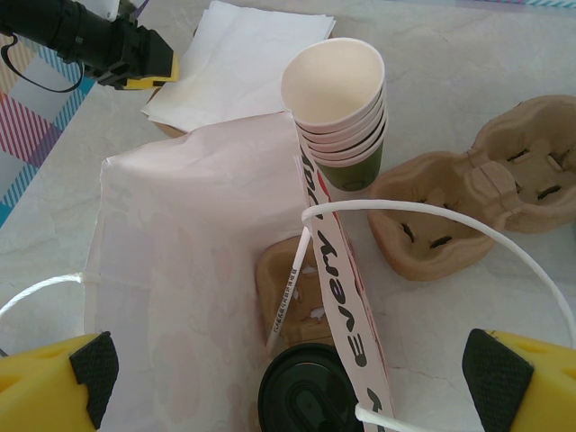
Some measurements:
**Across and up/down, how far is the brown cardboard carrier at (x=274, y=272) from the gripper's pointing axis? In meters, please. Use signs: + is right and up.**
-0.013, -0.153

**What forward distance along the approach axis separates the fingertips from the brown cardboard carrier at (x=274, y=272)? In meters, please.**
0.253

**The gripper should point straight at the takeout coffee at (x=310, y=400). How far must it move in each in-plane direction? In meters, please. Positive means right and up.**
+0.018, -0.162

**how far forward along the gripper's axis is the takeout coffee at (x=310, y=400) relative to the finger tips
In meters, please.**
0.104

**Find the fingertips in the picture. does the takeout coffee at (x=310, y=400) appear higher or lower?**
lower

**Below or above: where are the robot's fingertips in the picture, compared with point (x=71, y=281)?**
below

